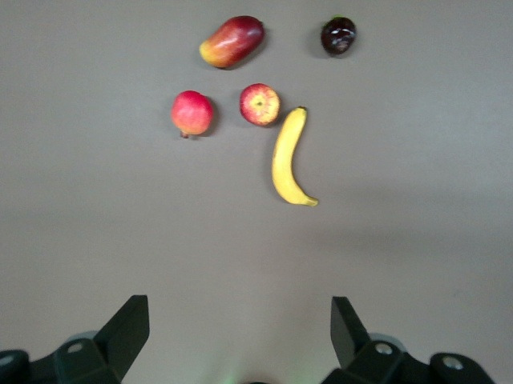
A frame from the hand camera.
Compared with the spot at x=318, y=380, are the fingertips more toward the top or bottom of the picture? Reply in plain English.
The fingertips are nearer the top of the picture than the spot at x=318, y=380.

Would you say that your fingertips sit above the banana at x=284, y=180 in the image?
No.

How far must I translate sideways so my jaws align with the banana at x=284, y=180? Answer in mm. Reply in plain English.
57 mm right, approximately.

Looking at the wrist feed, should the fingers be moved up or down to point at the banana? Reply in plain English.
Head up to aim at the banana.

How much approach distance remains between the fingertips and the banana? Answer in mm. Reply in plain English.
Close to 430 mm.

